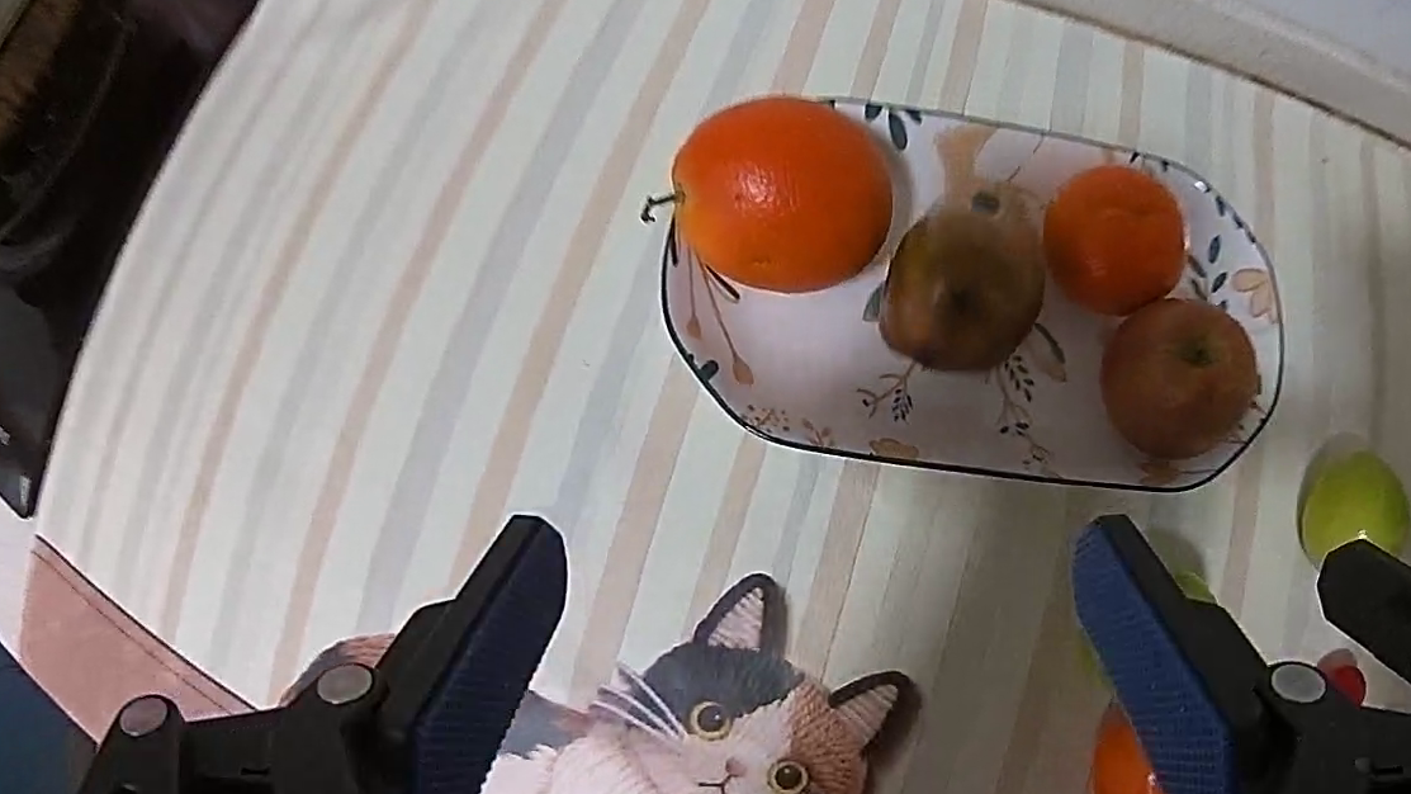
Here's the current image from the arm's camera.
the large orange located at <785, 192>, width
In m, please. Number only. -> 0.081
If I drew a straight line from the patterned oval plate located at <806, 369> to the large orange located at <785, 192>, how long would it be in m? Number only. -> 0.081
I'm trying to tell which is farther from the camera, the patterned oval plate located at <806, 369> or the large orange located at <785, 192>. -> patterned oval plate
